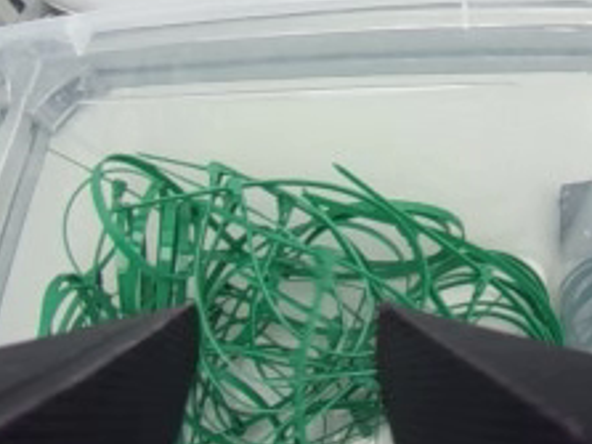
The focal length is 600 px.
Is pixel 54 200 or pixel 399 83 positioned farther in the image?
pixel 54 200

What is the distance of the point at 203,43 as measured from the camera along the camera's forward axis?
1.267 feet

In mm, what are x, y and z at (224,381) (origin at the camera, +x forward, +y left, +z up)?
(312, 38, -85)

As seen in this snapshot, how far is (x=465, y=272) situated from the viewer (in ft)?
0.988

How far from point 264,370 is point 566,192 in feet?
0.629

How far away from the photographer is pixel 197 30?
376 mm

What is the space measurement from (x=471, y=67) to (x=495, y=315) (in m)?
0.159

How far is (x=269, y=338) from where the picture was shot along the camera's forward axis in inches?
12.47

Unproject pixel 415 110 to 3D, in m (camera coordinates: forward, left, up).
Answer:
(0.365, -0.075, 0.069)

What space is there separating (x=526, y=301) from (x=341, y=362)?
97mm

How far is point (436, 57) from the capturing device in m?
0.362

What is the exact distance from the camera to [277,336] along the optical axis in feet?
1.041

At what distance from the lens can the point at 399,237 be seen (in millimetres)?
313

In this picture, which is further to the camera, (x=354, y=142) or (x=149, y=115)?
(x=149, y=115)

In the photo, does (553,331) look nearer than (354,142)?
Yes

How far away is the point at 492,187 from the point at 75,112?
310 millimetres

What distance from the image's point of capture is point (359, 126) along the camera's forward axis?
14.61 inches

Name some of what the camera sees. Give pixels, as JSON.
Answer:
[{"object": "transparent bin", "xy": [338, 11]}]
